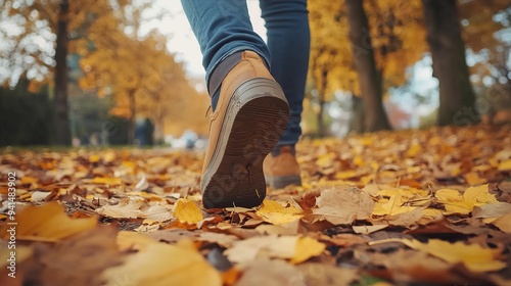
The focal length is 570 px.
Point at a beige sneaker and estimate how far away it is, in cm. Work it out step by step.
Pixel: (243, 135)
Opposite edges: (225, 206), (260, 57)
Size in pixels = sqrt((260 - 225)^2 + (206 - 57)^2) = 153 px
True size ≈ 25.1 cm
Distance from the camera = focal length * true size / size in pixels = 570 * 25.1 / 153 = 93.5 cm
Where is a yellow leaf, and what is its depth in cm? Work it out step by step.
Pixel: (456, 253)
Opposite edges: (370, 242), (505, 264)
Size in pixels = sqrt((505 - 370)^2 + (264 - 242)^2) = 137 px
True size ≈ 15.8 cm
Distance from the camera = focal length * true size / size in pixels = 570 * 15.8 / 137 = 65.7 cm
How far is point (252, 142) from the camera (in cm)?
93.8
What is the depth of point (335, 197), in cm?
88.1
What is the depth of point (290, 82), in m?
1.253
